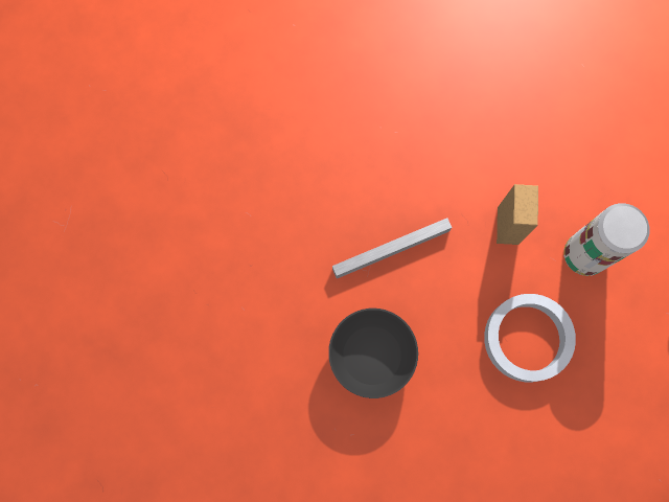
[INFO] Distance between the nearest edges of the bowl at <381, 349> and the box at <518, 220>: 15 cm
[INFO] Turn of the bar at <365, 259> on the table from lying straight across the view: 23 degrees
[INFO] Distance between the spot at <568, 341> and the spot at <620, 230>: 15 cm
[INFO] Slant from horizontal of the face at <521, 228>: 89 degrees
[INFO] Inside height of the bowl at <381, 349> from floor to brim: 4 cm
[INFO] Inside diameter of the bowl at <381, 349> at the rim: 10 cm
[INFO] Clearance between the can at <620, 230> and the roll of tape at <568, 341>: 5 cm
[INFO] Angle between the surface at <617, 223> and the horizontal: 0 degrees
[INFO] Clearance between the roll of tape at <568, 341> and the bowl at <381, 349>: 8 cm
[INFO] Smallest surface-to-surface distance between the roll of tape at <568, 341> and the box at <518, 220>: 6 cm
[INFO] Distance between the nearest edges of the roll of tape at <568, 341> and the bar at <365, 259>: 11 cm
